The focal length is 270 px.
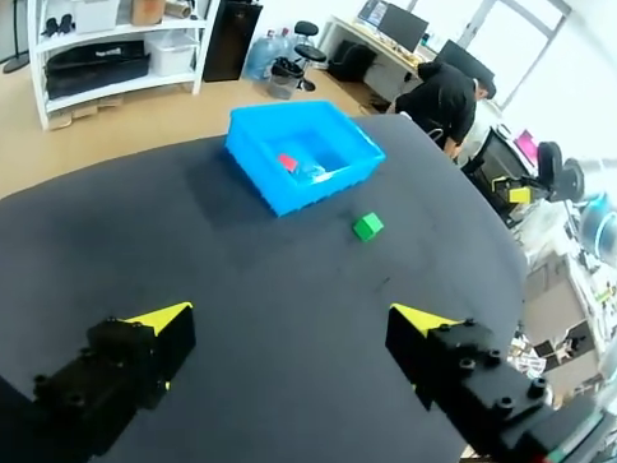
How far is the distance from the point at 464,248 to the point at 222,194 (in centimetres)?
51.1

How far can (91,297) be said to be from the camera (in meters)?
0.21

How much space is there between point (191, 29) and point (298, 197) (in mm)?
1854

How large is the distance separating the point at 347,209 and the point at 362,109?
92.97 inches

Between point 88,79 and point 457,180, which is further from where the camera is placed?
point 88,79

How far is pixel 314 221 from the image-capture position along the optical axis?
39.6 centimetres

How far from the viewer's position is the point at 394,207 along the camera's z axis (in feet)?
1.63

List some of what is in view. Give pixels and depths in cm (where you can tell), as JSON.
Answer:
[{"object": "box", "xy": [281, 189], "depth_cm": 34.2}, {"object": "red cube", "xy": [288, 162]}]

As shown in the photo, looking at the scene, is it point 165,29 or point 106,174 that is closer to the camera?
point 106,174

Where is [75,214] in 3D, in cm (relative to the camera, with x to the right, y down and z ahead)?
(-28.7, -1.4, 24.0)

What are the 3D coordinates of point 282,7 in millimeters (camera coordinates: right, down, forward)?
(-187, -1890, 1679)

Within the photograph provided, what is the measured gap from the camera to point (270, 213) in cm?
37.1

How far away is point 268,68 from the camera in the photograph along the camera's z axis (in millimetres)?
1903

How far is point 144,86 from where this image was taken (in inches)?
50.11

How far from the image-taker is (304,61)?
2071 mm

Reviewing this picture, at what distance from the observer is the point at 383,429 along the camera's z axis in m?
0.26

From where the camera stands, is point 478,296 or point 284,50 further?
point 284,50

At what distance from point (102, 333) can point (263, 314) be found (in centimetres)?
23.4
